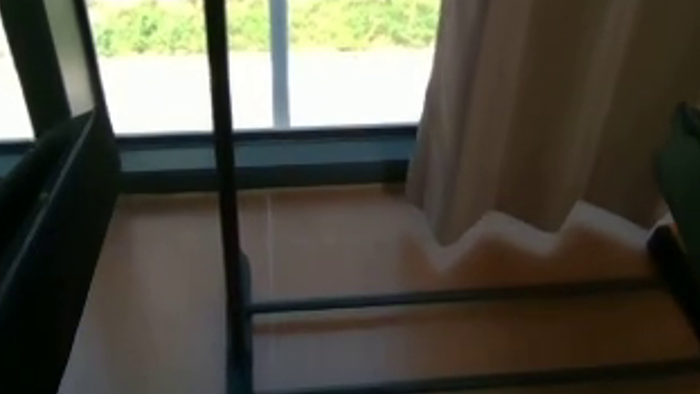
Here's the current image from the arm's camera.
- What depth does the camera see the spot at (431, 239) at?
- It's roughly 144 centimetres from the lens.
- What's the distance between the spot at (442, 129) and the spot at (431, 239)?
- My estimate is 32 centimetres.
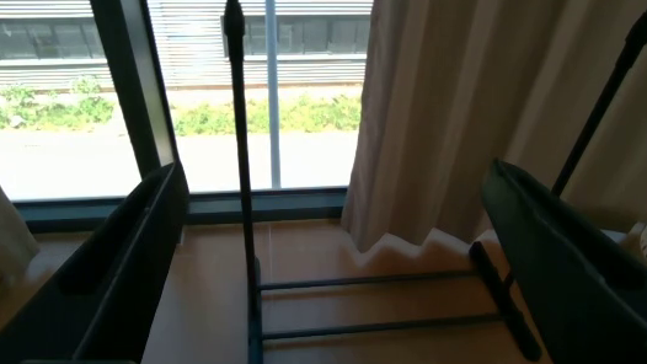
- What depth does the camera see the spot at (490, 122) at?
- It's roughly 115 centimetres from the lens.
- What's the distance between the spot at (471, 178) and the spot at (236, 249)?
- My estimate is 80 centimetres.
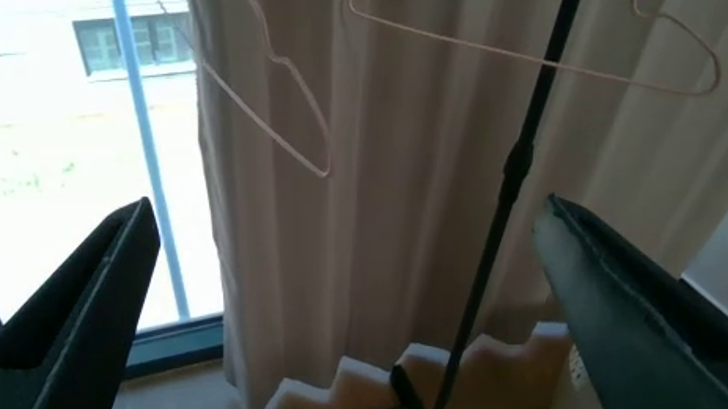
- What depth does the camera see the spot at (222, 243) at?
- It's roughly 94 centimetres from the lens.
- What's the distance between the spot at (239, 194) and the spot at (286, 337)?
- My estimate is 48 centimetres.
